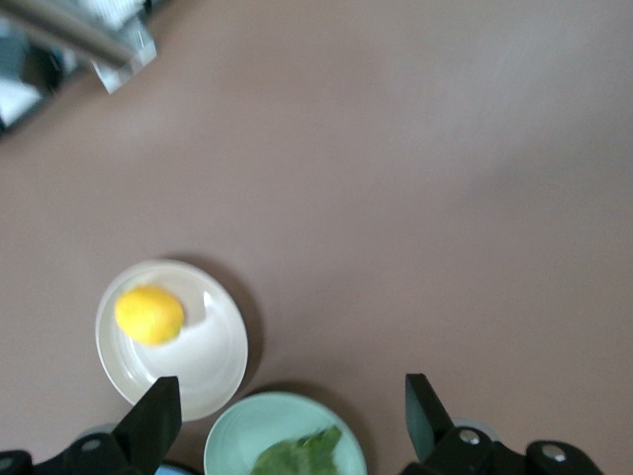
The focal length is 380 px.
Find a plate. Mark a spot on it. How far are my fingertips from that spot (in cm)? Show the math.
Where the fingertips would meet: at (293, 378), depth ≈ 16.4 cm
Plate: at (208, 356), depth ≈ 46.3 cm
Forward = object depth − fingertip depth = 46.3 − 16.4 = 29.9 cm
Right of the fingertips ≈ -12.4 cm
Down from the fingertips ≈ 8.3 cm
Straight-line distance = √(forward² + right² + down²) = √(29.9² + (-12.4)² + 8.3²) = 33.4 cm
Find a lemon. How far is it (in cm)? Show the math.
Pixel: (148, 314)
Opposite edges: (115, 315), (183, 315)
Apparent size = 183 − 115 = 68 px
True size ≈ 7.5 cm
Depth = focal length × true size / apparent size = 380 × 7.5 / 68 = 41.9 cm
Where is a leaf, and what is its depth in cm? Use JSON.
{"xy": [309, 455], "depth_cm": 45.6}
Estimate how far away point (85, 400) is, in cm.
51.4
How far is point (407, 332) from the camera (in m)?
0.433
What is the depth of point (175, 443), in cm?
49.5
